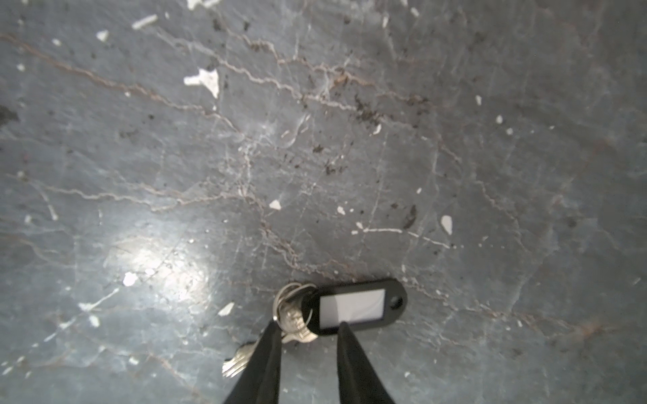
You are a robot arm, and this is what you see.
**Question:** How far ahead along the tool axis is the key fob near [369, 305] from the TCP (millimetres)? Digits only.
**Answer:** 10

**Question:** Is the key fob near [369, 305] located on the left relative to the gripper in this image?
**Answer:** no

